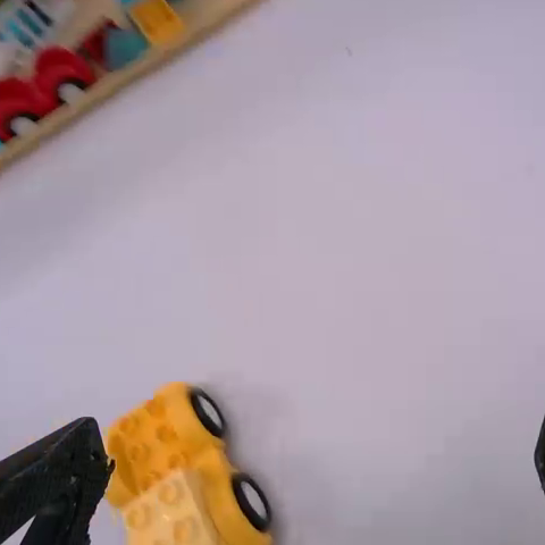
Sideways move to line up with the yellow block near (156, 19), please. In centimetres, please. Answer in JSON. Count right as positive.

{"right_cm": -14.1}

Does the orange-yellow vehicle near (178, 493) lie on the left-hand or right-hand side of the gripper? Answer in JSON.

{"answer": "left"}

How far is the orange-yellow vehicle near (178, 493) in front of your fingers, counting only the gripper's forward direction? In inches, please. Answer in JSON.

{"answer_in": 2.1}

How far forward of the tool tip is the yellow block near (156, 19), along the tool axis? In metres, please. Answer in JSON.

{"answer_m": 0.363}

